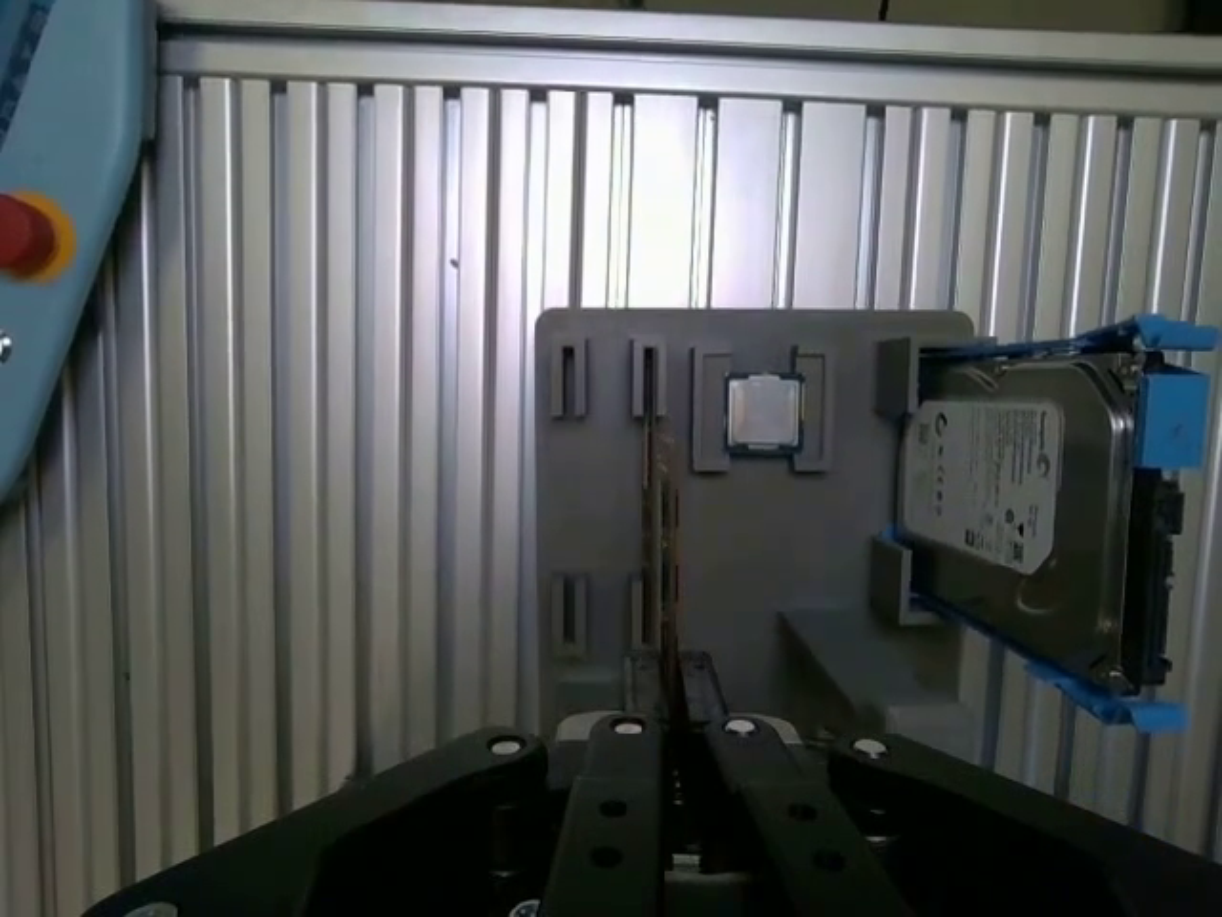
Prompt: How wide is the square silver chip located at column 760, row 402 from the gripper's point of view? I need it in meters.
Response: Approximately 0.033 meters

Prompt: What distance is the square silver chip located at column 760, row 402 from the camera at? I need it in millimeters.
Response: Approximately 340 millimeters

